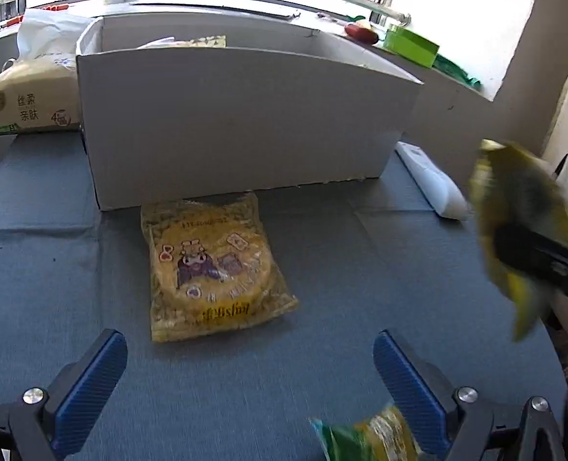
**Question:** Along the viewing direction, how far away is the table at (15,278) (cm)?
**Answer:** 13.6cm from the camera.

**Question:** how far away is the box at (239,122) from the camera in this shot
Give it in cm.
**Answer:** Looks like 19.3cm.

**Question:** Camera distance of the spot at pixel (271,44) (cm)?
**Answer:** Depth: 33.7cm.

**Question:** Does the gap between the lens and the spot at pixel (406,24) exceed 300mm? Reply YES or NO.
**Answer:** YES

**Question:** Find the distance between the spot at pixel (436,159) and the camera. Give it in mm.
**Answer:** About 632mm.

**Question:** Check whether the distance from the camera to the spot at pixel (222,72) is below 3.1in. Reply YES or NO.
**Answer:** NO

